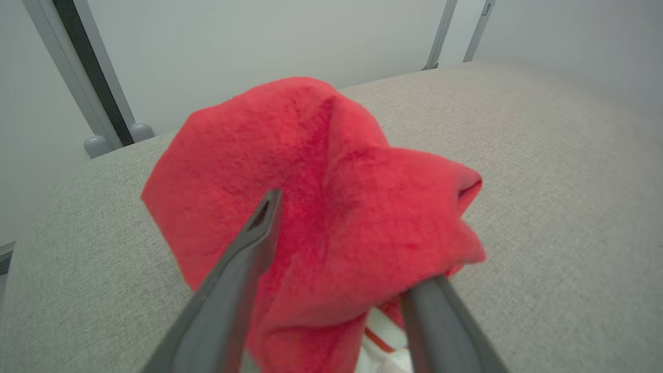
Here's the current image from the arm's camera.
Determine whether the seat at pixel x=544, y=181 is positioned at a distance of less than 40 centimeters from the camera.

yes

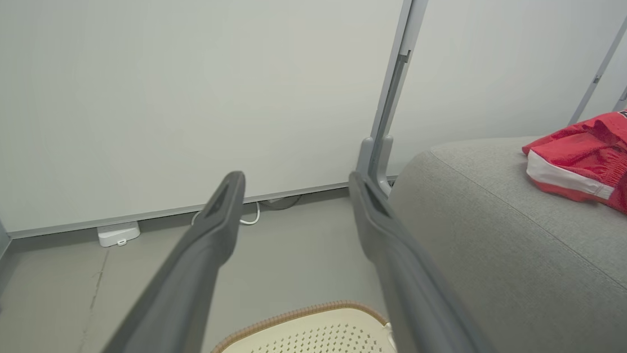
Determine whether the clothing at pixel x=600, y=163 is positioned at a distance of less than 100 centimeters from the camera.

yes

